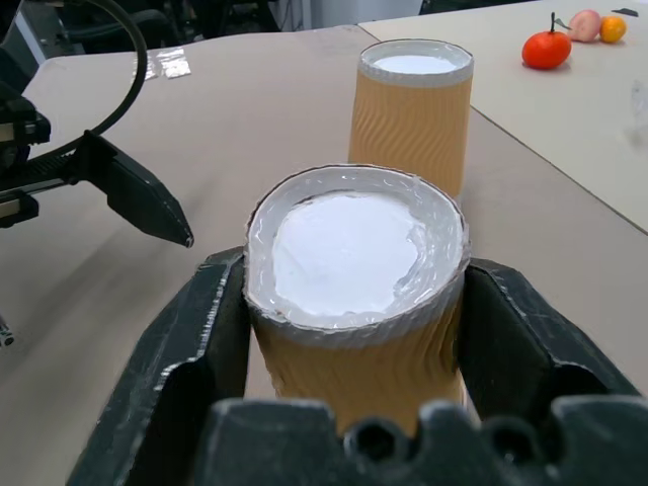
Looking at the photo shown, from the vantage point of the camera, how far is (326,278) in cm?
8.4

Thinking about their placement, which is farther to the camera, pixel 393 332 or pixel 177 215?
pixel 177 215

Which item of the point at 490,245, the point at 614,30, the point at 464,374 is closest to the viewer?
the point at 464,374

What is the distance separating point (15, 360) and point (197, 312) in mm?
157

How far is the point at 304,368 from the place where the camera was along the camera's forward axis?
80 millimetres

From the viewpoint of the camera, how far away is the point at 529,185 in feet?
0.82

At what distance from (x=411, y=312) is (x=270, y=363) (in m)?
0.03

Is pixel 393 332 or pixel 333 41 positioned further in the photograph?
pixel 333 41

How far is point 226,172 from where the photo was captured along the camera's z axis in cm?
28.1

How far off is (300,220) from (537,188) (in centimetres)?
20.5

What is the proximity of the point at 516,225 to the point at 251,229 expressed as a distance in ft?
0.58

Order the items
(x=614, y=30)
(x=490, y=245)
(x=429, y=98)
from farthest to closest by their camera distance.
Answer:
1. (x=614, y=30)
2. (x=490, y=245)
3. (x=429, y=98)

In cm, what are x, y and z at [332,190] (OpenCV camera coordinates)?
(0.4, -1.3, 10.7)

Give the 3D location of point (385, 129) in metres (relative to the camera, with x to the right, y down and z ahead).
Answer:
(0.030, -0.051, 0.183)

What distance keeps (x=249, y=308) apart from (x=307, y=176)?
41mm

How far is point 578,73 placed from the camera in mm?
382

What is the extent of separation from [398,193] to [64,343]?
0.543 feet

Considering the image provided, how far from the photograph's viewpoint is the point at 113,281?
208mm

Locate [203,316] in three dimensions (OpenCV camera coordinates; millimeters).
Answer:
(-19, 13, 67)

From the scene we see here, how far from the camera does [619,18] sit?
1.459 feet

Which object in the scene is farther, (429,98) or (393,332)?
(429,98)

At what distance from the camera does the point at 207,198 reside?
257 mm

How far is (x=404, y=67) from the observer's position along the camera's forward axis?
0.589 ft
